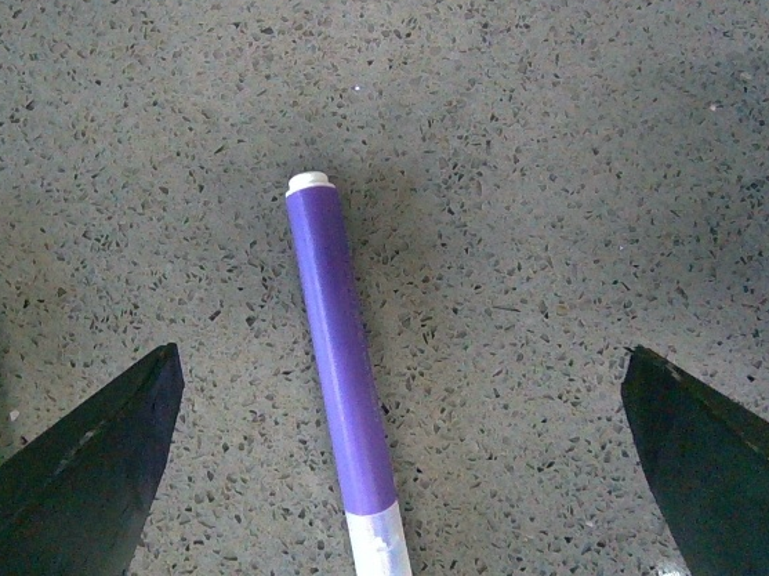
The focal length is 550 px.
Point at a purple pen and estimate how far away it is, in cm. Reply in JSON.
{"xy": [343, 370], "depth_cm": 15.3}
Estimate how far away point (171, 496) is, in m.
0.158
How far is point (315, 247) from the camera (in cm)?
15.8
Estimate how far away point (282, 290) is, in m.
0.168
